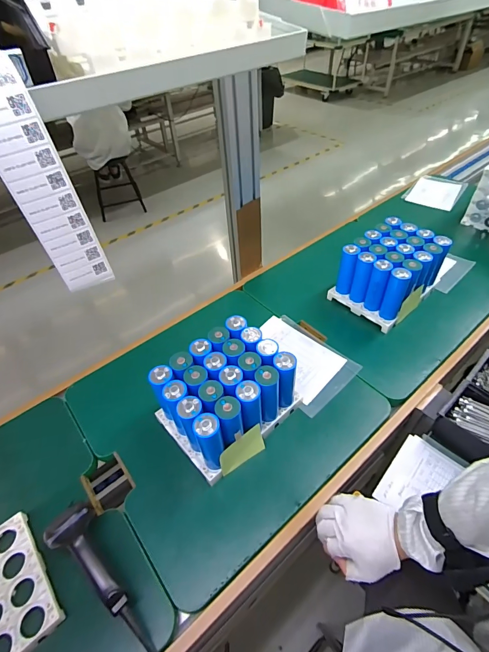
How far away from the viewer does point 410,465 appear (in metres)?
0.63

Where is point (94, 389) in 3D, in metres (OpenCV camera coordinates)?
(-0.338, 0.143, 0.768)

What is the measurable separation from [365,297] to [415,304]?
0.429 feet

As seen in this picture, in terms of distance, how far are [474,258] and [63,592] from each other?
133.2 centimetres

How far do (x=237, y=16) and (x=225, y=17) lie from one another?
0.048 feet

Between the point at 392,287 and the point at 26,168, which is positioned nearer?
the point at 26,168

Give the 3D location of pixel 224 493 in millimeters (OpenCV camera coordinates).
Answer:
(-36, 303, 614)

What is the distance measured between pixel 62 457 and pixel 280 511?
49.4 cm

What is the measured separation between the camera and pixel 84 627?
1.536 feet

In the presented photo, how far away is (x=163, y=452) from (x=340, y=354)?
433 millimetres

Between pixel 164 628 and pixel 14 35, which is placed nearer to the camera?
pixel 14 35

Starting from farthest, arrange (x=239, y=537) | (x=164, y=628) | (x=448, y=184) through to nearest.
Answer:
(x=448, y=184)
(x=239, y=537)
(x=164, y=628)

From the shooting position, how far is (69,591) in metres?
0.49

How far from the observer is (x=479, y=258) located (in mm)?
1101

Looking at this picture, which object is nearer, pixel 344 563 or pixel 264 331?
pixel 344 563

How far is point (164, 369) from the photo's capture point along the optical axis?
1.902 ft

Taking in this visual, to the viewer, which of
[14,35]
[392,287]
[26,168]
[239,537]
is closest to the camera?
[26,168]

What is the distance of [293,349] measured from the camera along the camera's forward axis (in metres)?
0.79

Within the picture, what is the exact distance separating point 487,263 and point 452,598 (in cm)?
94.6

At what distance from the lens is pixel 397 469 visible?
2.044 feet

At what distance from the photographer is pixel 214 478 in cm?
57.7

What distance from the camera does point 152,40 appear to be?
14.15 inches

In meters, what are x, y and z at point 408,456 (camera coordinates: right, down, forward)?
(0.308, 0.245, 0.640)
